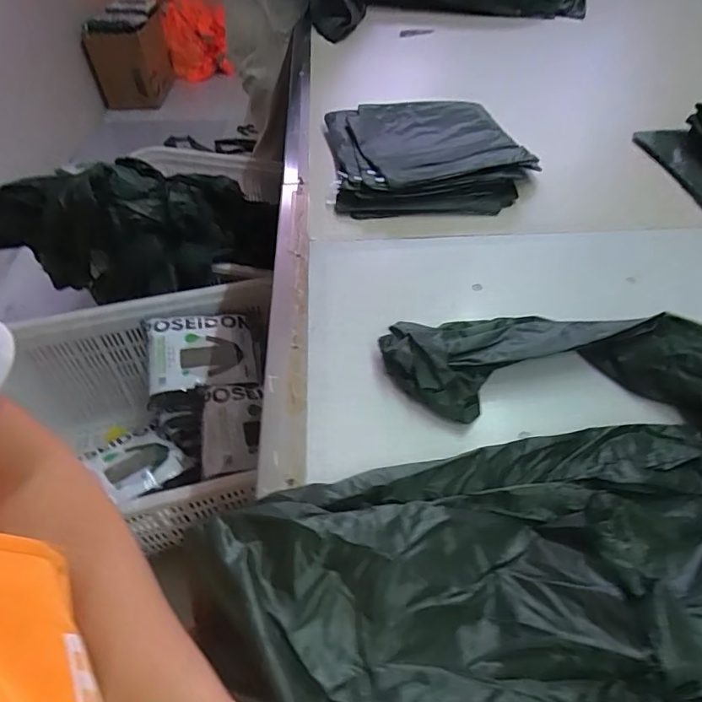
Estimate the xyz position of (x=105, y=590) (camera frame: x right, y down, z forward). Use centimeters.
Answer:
(-14.1, 13.8, 28.7)

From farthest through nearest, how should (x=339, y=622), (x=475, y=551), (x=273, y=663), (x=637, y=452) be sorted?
(x=637, y=452), (x=475, y=551), (x=339, y=622), (x=273, y=663)

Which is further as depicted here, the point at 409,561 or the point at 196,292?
the point at 196,292

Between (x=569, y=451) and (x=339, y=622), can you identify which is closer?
(x=339, y=622)

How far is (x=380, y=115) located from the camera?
1006mm

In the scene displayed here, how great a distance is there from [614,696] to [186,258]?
4.111 feet

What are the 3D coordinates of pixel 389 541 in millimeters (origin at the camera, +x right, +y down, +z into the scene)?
(31, 155, 407)

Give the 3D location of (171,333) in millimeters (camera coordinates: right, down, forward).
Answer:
(-443, -43, 1230)

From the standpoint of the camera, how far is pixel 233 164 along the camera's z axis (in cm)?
165.5

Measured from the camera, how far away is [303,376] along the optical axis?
589 millimetres

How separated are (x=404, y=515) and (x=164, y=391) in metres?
0.896

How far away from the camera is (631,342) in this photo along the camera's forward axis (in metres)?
0.574

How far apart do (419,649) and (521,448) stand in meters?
0.218

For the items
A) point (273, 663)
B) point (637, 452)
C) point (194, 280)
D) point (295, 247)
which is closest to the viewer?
point (273, 663)

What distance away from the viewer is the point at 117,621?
0.931 ft

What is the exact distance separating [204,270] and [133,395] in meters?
0.419

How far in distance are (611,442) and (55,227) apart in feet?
4.578

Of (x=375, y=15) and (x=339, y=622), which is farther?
(x=375, y=15)

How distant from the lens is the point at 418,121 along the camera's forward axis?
978 mm

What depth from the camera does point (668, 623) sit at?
1.239 ft

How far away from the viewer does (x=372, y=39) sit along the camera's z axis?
1.310m

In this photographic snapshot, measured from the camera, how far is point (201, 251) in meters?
1.321

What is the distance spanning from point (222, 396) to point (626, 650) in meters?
0.925
